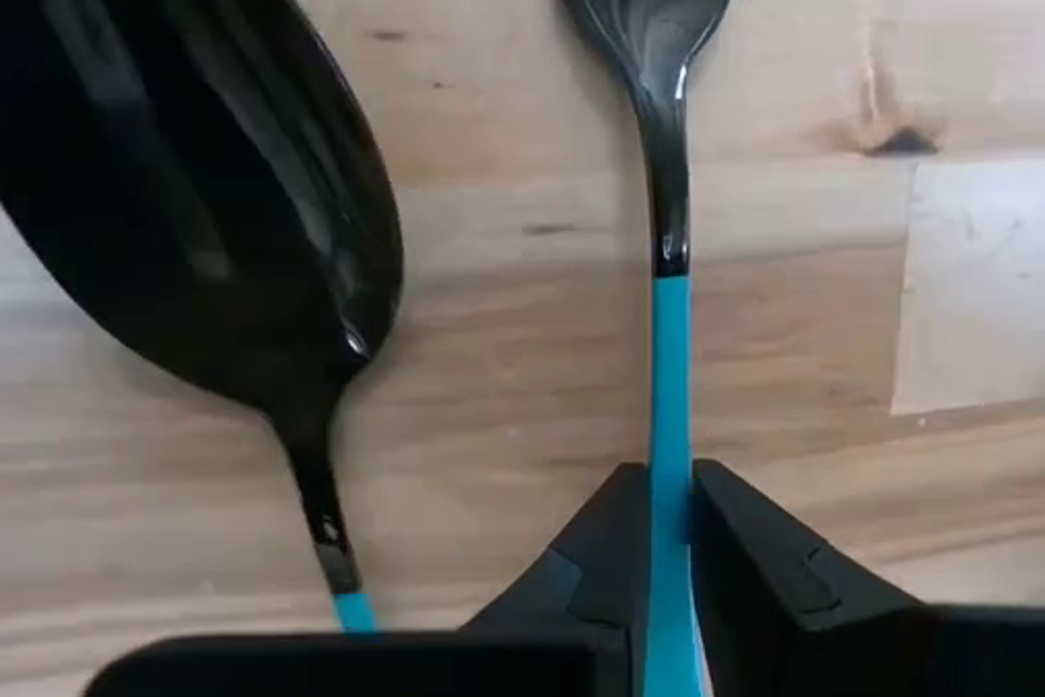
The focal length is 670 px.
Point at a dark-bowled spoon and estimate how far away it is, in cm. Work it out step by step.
Location: (167, 133)
Opposite edges: (115, 337), (379, 161)
Span in pixels = √((379 - 115)² + (337 - 161)²) = 317 px
Real span ≈ 4.0 cm
Distance = focal length · real span / span in pixels = 670 · 4.0 / 317 = 8.5 cm
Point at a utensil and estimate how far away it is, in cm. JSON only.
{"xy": [650, 34], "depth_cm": 9.1}
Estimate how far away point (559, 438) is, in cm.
10.5
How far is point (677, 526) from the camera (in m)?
0.105
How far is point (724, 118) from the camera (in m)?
0.097
